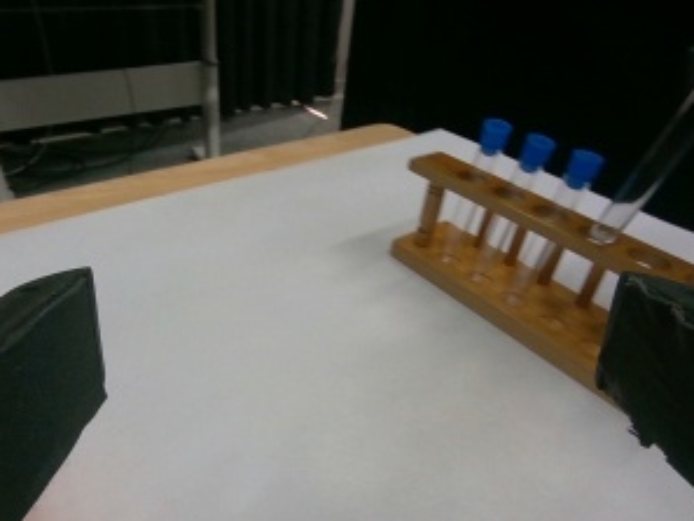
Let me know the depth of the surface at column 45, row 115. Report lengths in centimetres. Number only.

154.7

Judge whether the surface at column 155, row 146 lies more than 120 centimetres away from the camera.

yes

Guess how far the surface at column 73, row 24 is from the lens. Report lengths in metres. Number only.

1.740

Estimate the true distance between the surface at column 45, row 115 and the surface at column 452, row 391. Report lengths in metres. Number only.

1.698

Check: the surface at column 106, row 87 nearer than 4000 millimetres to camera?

yes

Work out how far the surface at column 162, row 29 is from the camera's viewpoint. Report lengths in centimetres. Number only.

198.7

